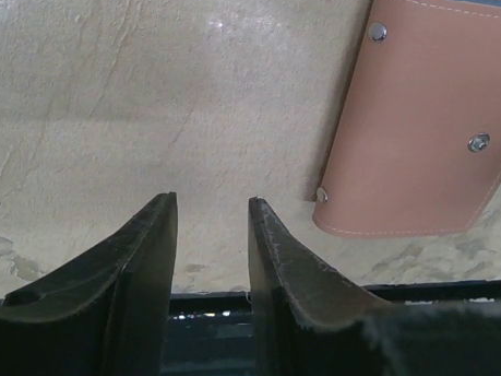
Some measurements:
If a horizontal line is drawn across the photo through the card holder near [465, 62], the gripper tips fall below it.
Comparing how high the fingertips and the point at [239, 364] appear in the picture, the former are higher.
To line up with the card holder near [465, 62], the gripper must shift right.
